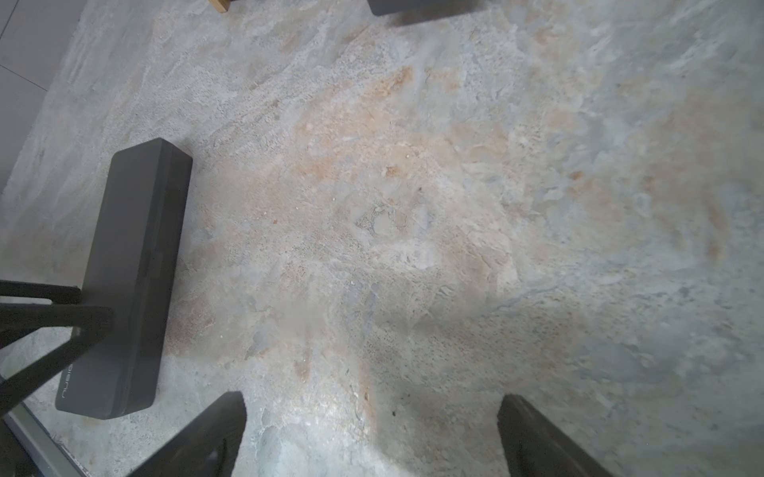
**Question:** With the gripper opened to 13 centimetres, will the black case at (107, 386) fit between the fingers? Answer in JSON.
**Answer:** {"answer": true}

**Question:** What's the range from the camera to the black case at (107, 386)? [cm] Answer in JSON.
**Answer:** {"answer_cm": 18.3}

